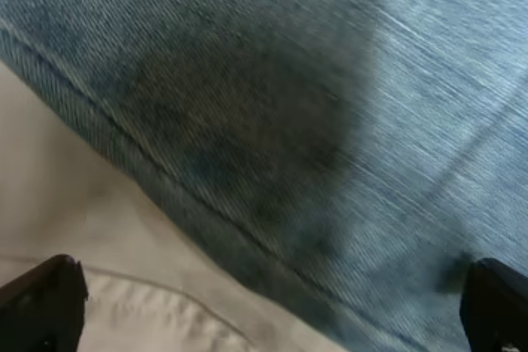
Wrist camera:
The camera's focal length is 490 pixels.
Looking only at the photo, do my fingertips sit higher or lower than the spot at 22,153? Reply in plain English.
In the photo, the fingertips appear lower than the spot at 22,153.
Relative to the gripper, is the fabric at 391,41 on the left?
nope
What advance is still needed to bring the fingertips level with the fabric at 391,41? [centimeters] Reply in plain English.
To be level with the fabric at 391,41, the gripper must still advance 1.6 centimetres.
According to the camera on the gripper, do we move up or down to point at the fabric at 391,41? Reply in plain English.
In the wrist camera frame, the gripper points at the fabric at 391,41 by going up.
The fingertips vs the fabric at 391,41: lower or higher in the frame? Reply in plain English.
In the frame, the fingertips appear lower than the fabric at 391,41.
